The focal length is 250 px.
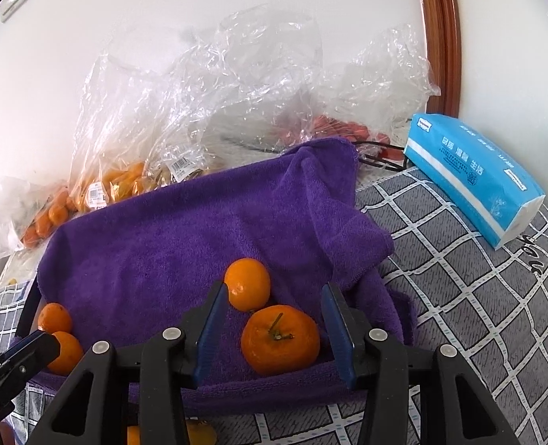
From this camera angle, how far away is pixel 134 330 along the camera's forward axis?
0.158m

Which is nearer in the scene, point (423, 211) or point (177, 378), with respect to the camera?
point (177, 378)

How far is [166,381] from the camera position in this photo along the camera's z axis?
0.053 metres

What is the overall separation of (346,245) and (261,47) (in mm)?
175

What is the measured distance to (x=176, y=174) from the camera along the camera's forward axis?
0.905 feet

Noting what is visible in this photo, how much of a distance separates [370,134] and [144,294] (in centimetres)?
31.2

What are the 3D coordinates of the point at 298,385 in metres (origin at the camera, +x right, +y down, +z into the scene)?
(0.011, 0.075, 0.095)

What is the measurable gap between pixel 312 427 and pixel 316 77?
281 mm

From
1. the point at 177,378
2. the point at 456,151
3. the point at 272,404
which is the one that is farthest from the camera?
the point at 456,151

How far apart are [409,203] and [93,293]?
1.049ft

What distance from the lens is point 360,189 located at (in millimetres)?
237

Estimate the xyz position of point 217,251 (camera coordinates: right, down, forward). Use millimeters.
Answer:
(-49, 25, 205)

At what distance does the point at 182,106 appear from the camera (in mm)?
256

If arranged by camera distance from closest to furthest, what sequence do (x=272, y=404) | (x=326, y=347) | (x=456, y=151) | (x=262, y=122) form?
(x=272, y=404), (x=326, y=347), (x=456, y=151), (x=262, y=122)

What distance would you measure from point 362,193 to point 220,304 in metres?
0.184

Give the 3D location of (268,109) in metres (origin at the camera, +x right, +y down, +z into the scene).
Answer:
(-0.006, -0.122, 0.245)

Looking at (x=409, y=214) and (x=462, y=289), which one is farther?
(x=409, y=214)

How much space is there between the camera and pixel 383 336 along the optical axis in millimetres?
75

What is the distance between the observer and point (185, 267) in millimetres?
199

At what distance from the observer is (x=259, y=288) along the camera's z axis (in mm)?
149

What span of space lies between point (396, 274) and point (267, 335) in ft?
0.330

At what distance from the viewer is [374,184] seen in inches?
9.24

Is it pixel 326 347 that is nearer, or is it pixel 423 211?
pixel 326 347
